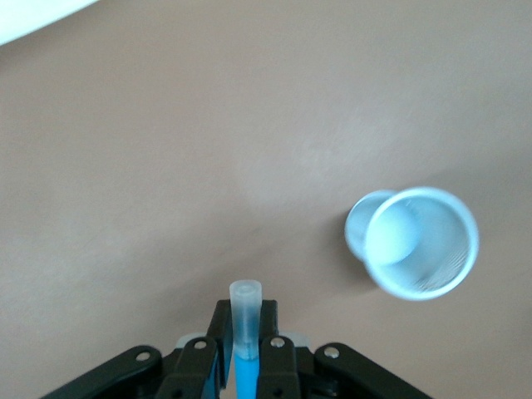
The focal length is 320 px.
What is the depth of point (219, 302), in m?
0.156
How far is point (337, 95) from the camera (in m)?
0.355
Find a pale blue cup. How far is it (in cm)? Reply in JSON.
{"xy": [412, 236], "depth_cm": 34.5}
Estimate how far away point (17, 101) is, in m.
0.378
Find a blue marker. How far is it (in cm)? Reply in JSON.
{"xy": [244, 291], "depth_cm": 14.9}
